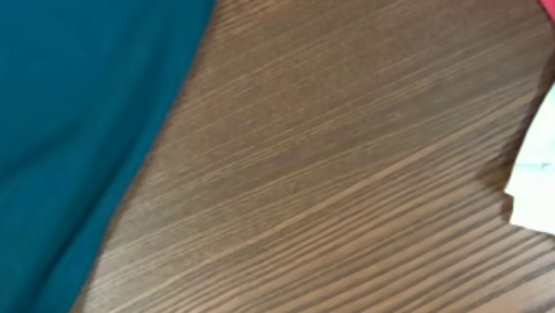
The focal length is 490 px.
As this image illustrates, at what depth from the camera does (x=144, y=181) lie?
0.312 meters

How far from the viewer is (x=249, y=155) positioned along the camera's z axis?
12.15 inches

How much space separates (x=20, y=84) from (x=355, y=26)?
0.217m

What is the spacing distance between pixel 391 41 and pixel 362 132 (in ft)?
0.194

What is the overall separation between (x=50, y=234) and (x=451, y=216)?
0.259 metres

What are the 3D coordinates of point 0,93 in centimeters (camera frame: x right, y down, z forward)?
(-17.9, -4.1, 31.2)

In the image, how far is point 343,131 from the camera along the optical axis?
30.6 cm

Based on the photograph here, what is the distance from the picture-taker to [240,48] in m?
0.306

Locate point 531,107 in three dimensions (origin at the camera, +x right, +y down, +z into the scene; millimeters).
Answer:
(158, -31, 301)

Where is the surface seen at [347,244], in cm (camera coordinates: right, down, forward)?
(4.5, 5.6, 30.8)

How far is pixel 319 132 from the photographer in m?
0.306

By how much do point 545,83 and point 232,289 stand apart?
0.235 m

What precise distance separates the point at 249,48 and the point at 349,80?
0.066 metres

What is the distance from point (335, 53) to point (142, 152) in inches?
5.40

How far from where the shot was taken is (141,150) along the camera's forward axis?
0.311 meters

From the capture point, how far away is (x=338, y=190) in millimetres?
307

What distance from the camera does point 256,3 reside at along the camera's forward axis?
0.305 meters

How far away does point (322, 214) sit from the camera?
1.011 ft
